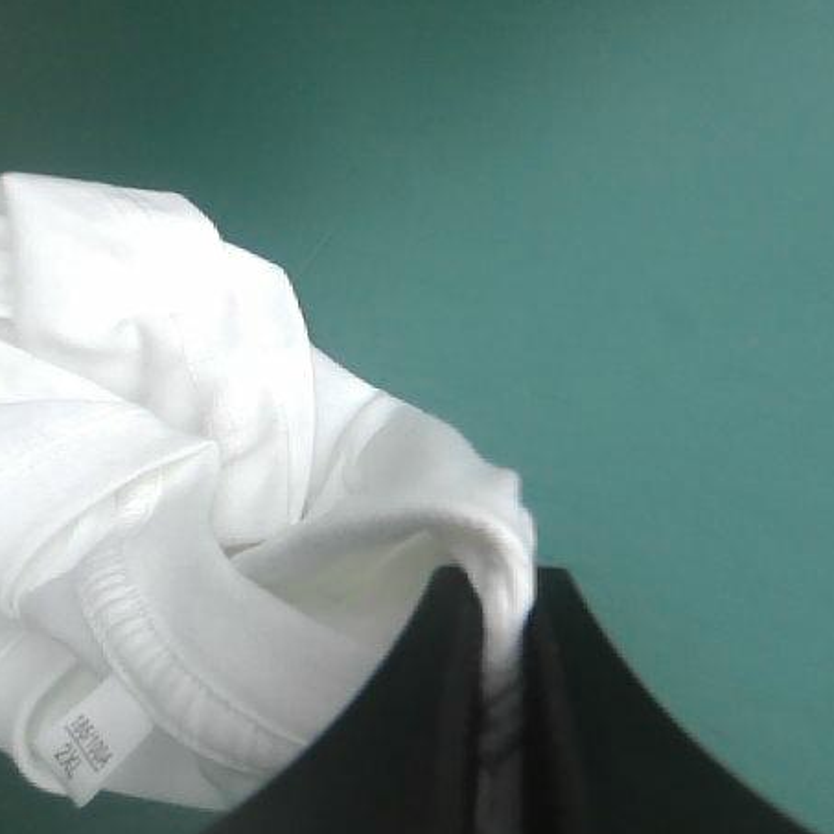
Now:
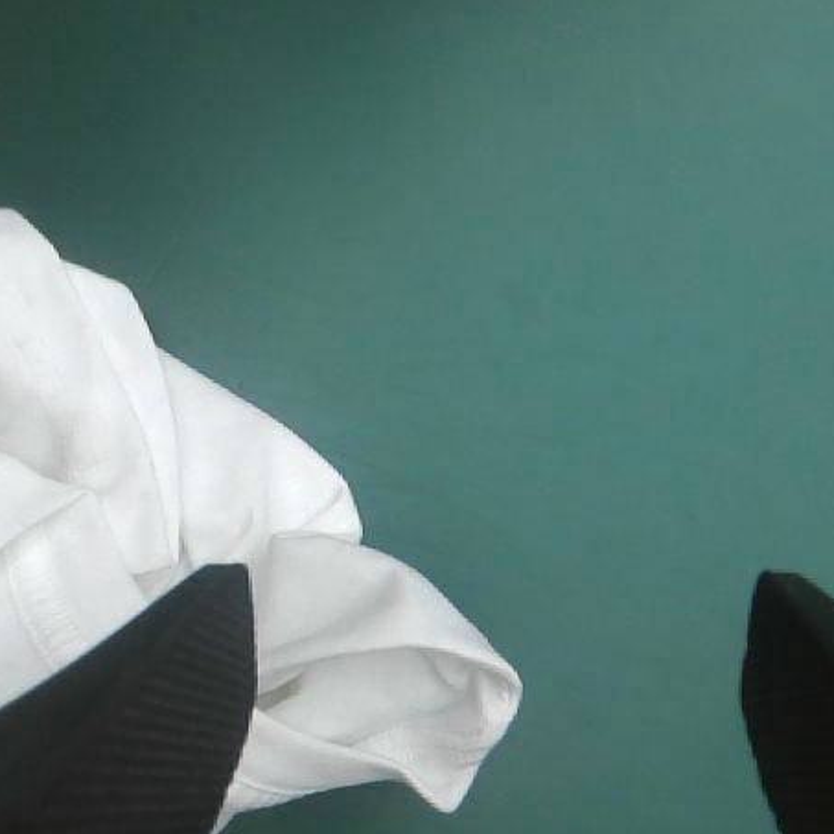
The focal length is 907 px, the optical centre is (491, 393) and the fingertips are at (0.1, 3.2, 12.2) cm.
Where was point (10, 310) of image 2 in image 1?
[168, 283]
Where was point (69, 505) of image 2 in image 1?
[191, 455]
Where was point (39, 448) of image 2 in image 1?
[181, 413]
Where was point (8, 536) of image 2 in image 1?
[125, 477]
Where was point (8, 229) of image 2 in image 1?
[172, 208]
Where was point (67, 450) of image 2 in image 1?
[208, 416]
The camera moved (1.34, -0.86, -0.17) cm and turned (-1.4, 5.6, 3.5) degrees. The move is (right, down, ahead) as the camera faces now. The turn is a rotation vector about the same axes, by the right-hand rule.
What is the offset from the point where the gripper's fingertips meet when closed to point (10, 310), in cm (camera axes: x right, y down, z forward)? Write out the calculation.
Match in image 1: (168, 283)
Lens distortion: small
With the camera's turn undone = (168, 283) rotated by (1.4, -5.6, -3.5) degrees = (56, 279)
Shift in x = 56 - 10 = 46 px
Pixels from centre = 56 - 491 = -435 px
Depth = (focal length * move right - pixels from centre * move ahead) / shift = (907 * 1.34 - (-435) * (-0.17)) / 46 = (1215.38 - 73.95) / 46 = 1141.43 / 46 = 24.8 cm
Right of the camera ≈ -13.0 cm
Down from the camera ≈ -2.3 cm
Offset = (right, down, depth) - fingertips = (-13.0, -2.3, 24.8) - (0.1, 3.2, 12.2) = (-13.1, -5.5, 12.6) cm
Would closing now pinch that exact spot? no
